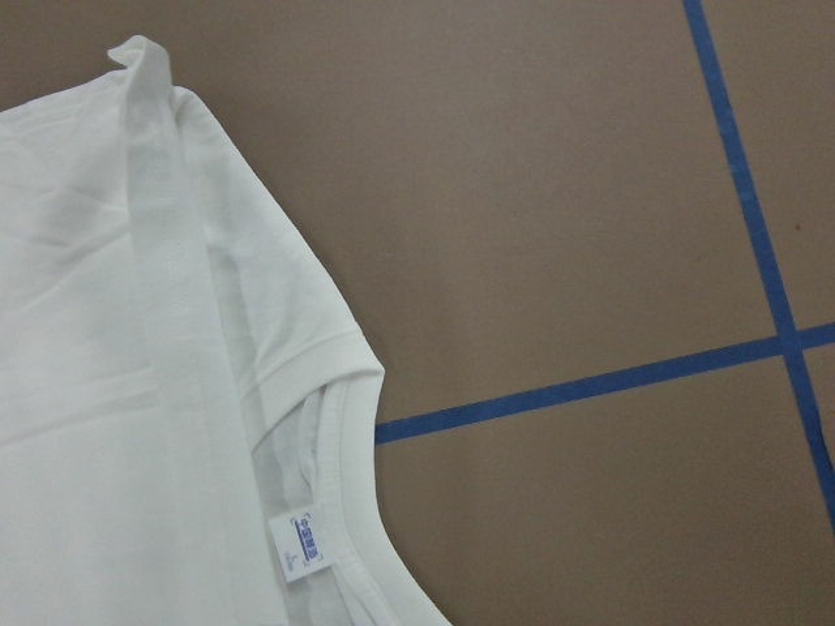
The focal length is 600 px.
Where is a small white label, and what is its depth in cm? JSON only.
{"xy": [296, 531], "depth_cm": 28.9}
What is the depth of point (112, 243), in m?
0.30
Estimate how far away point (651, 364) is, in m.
0.30
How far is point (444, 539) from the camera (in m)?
0.29
